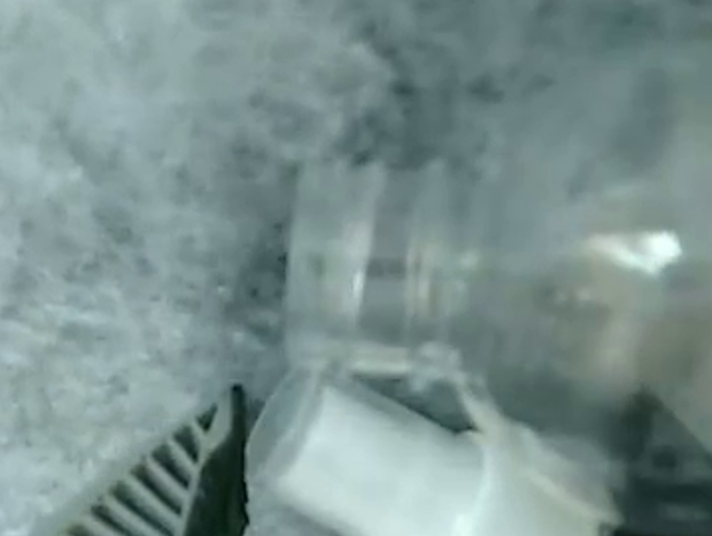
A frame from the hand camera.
Question: How far does the camera sit from the spot at (282, 106)?
1: 99 millimeters
2: 193 millimeters
3: 374 millimeters
4: 726 millimeters
Answer: 1

Question: I want to know how far the spot at (135, 20) is from the spot at (266, 48).
Answer: 14 millimeters.

Question: What depth would a depth sensor at the camera report for the spot at (568, 0)?
1: 91 millimeters
2: 17 millimeters
3: 52 millimeters
4: 30 millimeters
Answer: 1

Question: Tell me if the spot at (171, 400) is beyond 70 millimeters from the camera.
1: No
2: Yes
Answer: 2

Question: How far back from the lens is the spot at (266, 48)?
1: 96 millimeters
2: 142 millimeters
3: 65 millimeters
Answer: 1

Question: How far do you reckon the spot at (121, 479) is from the spot at (282, 106)?
1: 48 millimeters
2: 23 millimeters
3: 33 millimeters
4: 69 millimeters
Answer: 1

